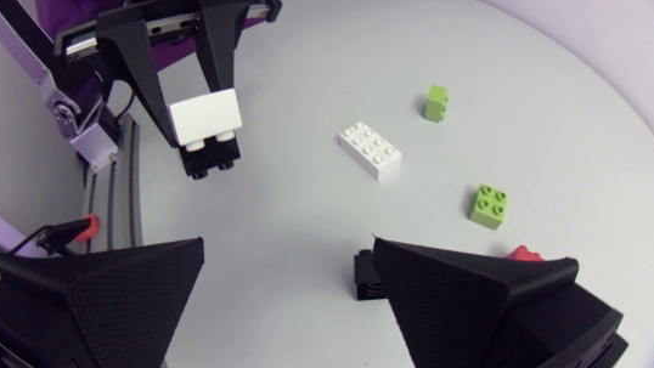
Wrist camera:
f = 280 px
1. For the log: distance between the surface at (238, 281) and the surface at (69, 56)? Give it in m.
0.227 m
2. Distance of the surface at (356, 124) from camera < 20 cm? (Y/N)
N
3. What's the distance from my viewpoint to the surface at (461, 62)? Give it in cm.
37.8 cm
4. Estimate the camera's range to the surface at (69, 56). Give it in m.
0.101 m
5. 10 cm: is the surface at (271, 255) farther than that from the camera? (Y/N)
Y
